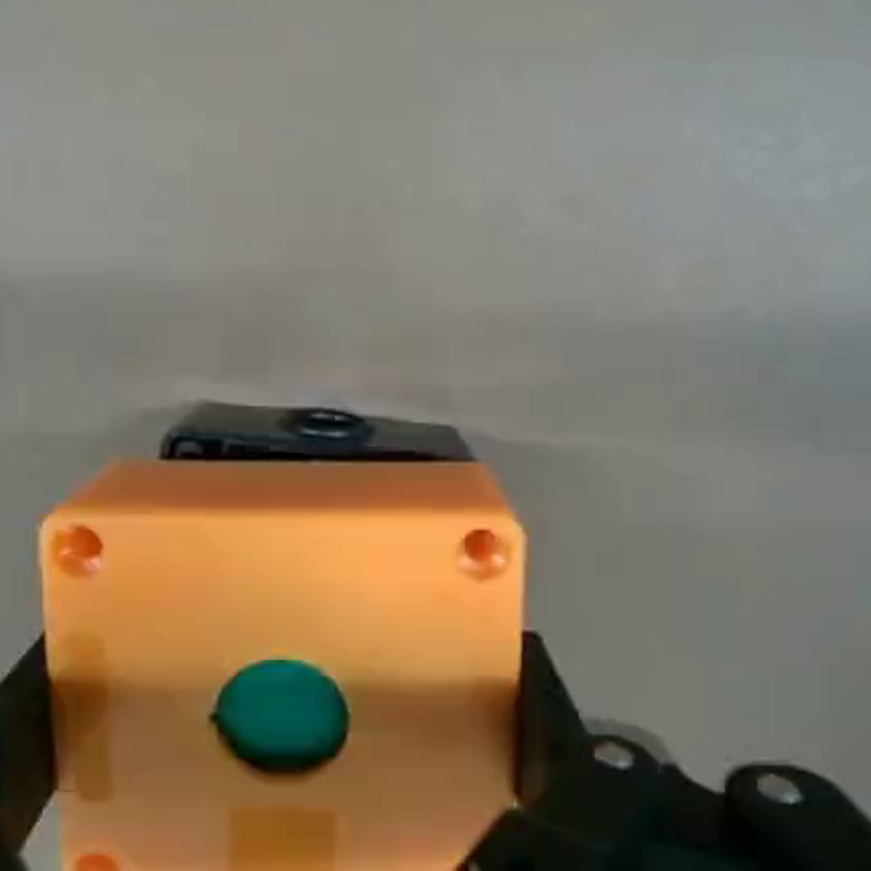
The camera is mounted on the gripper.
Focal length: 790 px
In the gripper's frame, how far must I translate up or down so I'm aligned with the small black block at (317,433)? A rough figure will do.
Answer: For the arm to point straight at the small black block at (317,433), its up/down shift in the gripper's own frame is 0.04 metres up.
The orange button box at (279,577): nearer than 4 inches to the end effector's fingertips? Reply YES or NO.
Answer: YES
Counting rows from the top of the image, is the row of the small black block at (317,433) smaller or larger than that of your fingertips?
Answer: The row number is smaller for the small black block at (317,433).
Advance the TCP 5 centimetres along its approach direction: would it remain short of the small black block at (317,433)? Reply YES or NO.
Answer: NO
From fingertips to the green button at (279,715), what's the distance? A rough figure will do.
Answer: The distance separating the green button at (279,715) from the fingertips is 0.03 metres.
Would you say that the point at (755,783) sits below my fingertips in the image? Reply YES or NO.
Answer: YES.
